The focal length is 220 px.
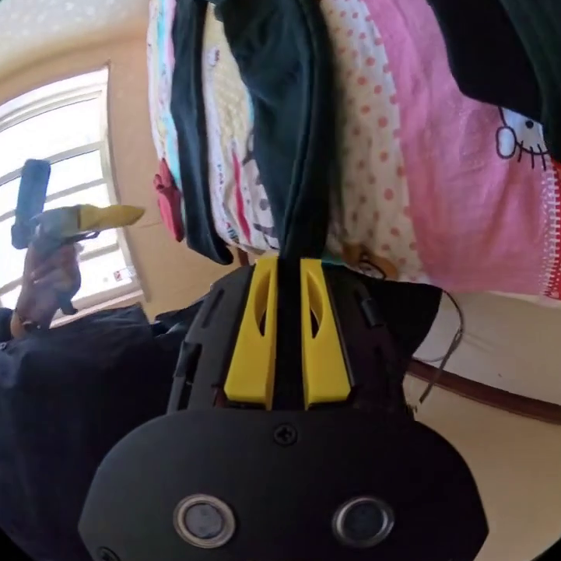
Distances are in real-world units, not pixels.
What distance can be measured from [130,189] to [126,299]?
3.128 ft

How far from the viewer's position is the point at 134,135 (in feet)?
4.154

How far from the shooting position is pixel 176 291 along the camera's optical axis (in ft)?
6.234

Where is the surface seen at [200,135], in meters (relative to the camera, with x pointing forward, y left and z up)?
(0.564, 0.259, 0.456)

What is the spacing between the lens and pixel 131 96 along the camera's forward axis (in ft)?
3.653

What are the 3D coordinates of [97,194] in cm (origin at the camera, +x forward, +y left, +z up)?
(140.8, 163.6, 73.1)

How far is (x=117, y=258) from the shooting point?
5.298 feet

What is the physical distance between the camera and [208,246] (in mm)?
801

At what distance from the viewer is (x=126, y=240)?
4.935 ft

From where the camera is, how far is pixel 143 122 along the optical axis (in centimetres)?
126.4

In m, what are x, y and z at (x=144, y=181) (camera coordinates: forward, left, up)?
(1.442, 1.123, 0.787)

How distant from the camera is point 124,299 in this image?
1.652 m

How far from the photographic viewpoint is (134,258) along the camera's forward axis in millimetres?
1590

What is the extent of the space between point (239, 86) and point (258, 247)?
395 millimetres
